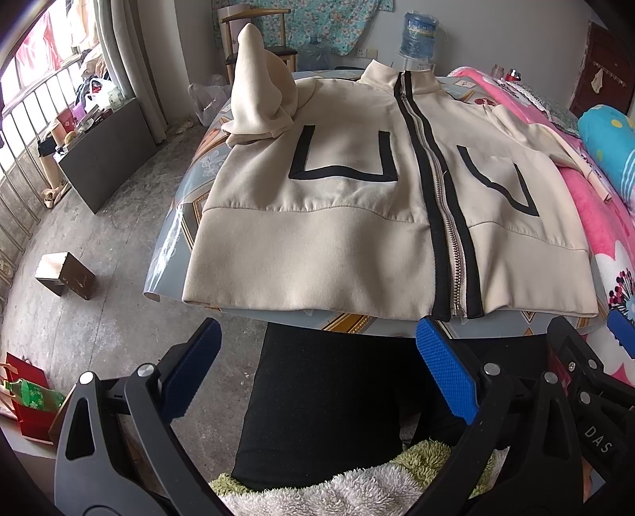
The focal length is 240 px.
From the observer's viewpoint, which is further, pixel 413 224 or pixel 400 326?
pixel 413 224

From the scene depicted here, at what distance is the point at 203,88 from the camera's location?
1.155 meters

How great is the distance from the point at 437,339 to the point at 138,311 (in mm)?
899

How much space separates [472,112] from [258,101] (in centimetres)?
43.8

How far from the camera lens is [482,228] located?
0.643 ft

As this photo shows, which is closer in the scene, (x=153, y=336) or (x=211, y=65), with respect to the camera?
(x=153, y=336)

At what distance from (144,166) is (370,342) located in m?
1.519

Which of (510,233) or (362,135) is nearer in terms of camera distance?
(510,233)

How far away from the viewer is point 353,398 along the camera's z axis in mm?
181

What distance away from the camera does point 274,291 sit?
0.179 m

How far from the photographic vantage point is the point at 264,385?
19.3 centimetres

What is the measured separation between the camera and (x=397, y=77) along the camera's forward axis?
1.315ft

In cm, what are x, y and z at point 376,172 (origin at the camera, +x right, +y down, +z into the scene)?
(6.2, -8.7, 25.1)

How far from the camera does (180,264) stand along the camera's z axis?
0.671ft

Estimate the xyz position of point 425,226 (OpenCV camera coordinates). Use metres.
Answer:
(0.096, -0.025, 0.206)

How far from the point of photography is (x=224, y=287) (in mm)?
181

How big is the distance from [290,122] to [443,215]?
21.4 cm

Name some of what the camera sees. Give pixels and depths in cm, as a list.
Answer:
- table (174,222): 23.8 cm
